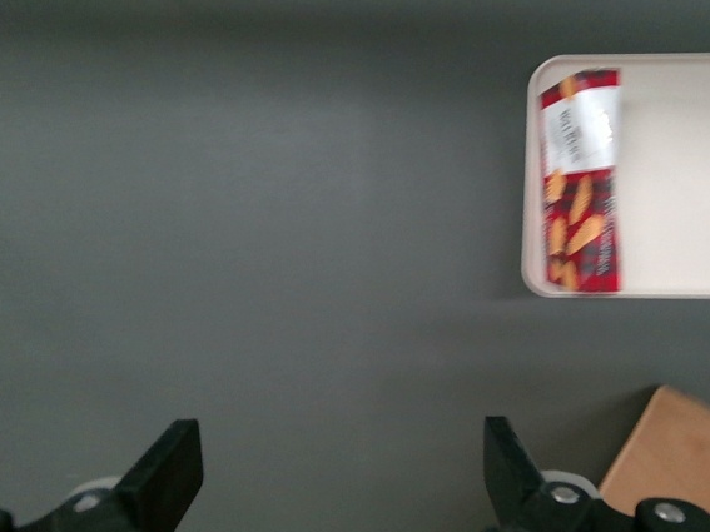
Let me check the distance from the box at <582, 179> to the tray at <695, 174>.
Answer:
Looks like 17.4 cm.
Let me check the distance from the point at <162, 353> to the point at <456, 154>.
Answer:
Looks like 43.0 cm.
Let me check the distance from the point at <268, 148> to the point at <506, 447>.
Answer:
Looks like 50.1 cm.
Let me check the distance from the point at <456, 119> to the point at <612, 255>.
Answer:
Looks like 22.5 cm.
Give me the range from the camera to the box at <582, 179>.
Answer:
The camera is 46.2 cm from the box at <582, 179>.
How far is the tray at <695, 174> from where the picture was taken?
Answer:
It's 52.6 cm away.
